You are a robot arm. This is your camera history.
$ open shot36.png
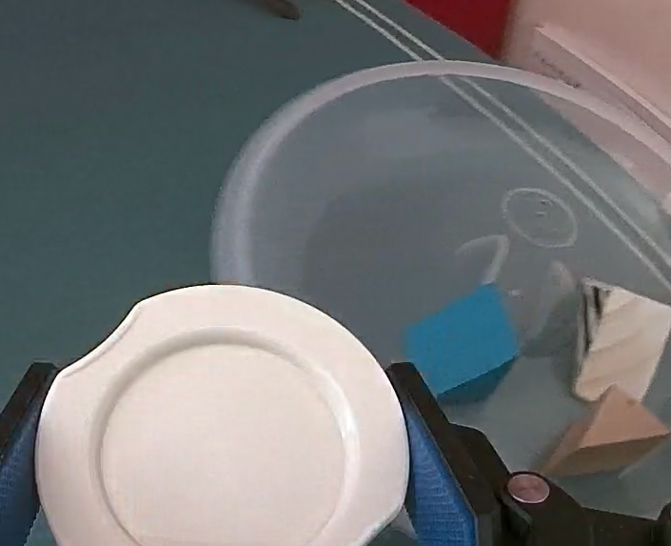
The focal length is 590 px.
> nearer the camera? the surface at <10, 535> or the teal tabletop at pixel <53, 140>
the surface at <10, 535>
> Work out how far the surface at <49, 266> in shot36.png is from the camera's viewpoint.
0.204 m
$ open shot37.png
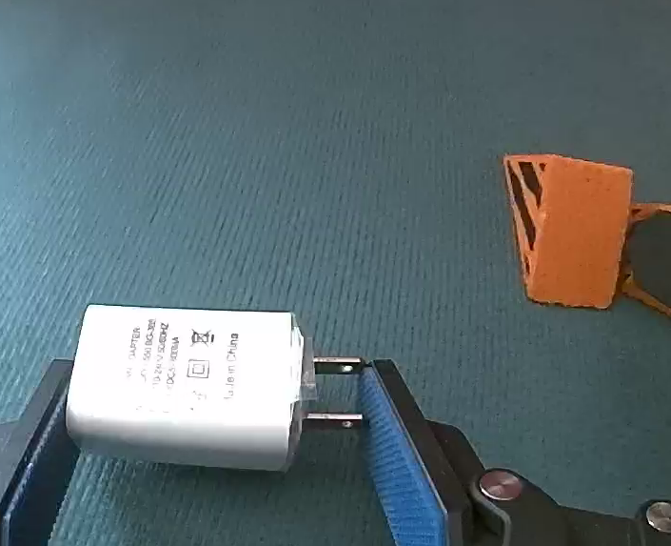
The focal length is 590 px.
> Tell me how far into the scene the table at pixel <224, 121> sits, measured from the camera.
0.189 m
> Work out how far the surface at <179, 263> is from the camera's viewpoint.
0.154 m
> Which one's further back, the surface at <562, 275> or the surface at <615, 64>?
the surface at <615, 64>
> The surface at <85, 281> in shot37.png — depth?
0.146 m
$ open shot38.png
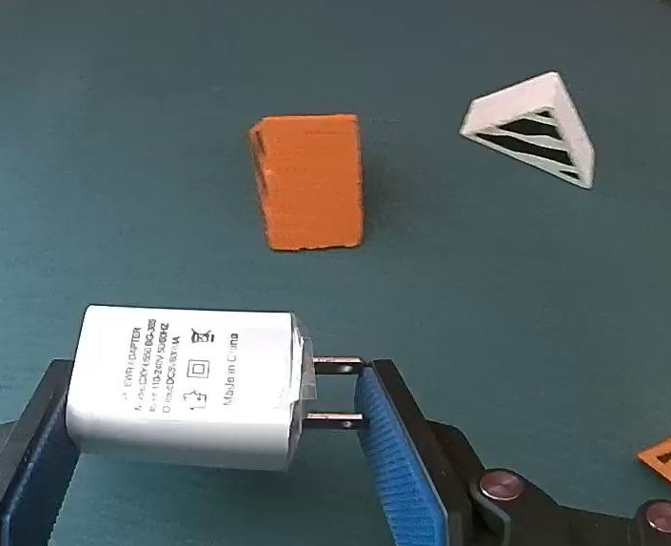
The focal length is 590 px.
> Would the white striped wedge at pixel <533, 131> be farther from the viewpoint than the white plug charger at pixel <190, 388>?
yes
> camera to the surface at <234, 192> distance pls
0.192 m
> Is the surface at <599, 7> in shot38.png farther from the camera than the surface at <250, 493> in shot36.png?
yes
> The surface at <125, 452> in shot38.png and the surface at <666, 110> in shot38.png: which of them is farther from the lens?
the surface at <666, 110> in shot38.png
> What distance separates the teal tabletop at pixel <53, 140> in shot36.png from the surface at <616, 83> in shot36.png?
0.778 m
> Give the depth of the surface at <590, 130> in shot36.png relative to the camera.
0.263 m
